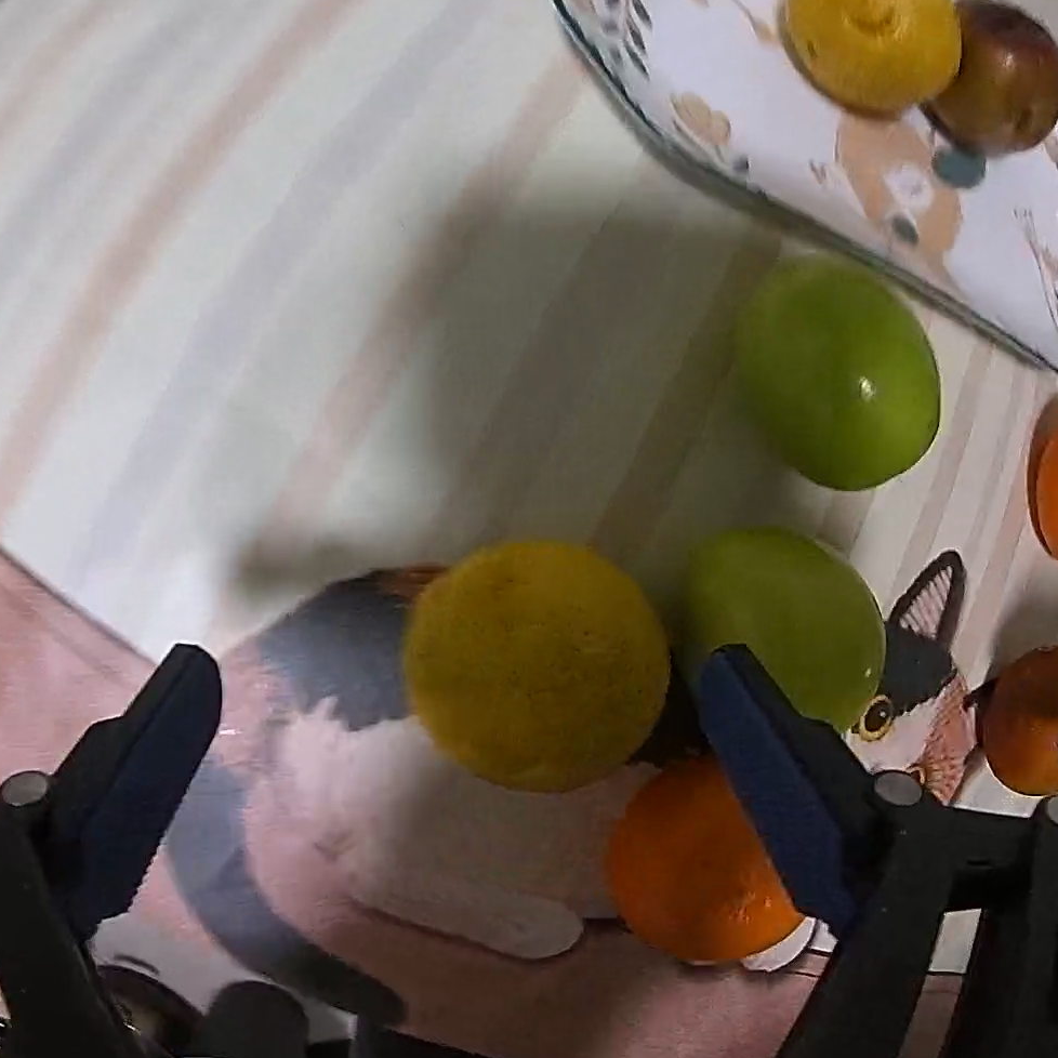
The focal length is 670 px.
<question>Would shifting the yellow lemon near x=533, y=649 to the right, in the camera's view, reduce its clearance from the orange near x=696, y=884?</question>
<answer>Yes</answer>
<question>If the arms must not cross, with one working from the image's left and the other from its right, which object goes to the right arm, the yellow lemon or the orange near x=696, y=884?</question>
<answer>The orange</answer>
<question>Measuring distance in pixels from the image's bottom edge, which of the yellow lemon or the orange near x=696, y=884 is farther?</question>
<answer>The yellow lemon</answer>
